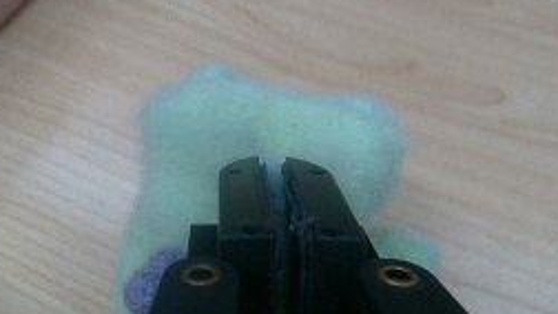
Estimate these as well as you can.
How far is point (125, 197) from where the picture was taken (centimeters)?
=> approximately 19.3 cm
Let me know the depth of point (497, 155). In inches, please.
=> approximately 8.6 in
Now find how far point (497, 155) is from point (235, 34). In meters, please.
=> approximately 0.134 m
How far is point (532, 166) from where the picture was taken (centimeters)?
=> approximately 21.5 cm
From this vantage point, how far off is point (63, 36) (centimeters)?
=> approximately 24.0 cm
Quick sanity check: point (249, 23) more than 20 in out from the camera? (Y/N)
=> N
